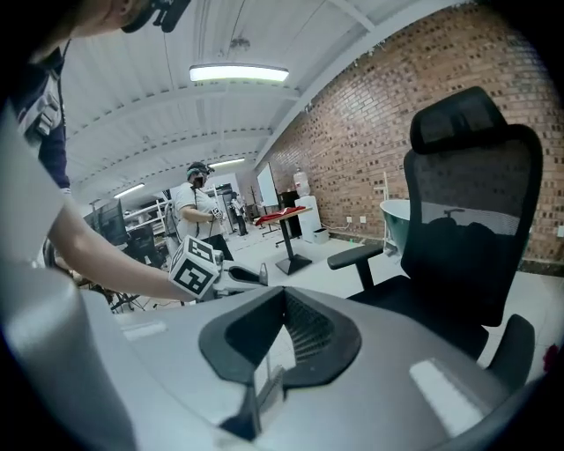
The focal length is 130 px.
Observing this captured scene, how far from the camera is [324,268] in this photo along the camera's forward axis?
153.6 centimetres

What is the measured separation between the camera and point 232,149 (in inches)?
148.51

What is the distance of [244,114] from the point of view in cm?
227.8

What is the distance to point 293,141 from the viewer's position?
250.7 cm

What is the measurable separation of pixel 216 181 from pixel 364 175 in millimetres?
4946

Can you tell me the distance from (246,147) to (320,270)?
14.014 ft

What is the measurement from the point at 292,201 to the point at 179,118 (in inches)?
109.22

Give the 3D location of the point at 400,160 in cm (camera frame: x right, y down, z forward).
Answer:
(119.7, -65.0, 105.1)

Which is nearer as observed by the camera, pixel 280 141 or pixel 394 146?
pixel 394 146

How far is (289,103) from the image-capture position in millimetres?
2137

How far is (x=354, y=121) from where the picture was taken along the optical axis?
4.278 feet

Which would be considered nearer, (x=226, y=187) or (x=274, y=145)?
(x=274, y=145)

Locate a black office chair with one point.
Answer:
(457, 237)

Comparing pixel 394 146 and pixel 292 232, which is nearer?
pixel 394 146

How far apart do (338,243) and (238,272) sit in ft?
6.82

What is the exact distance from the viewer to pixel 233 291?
0.23 meters

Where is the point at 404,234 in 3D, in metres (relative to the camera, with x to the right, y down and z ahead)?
(0.829, 0.081, 0.747)

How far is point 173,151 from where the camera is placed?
92.11 inches
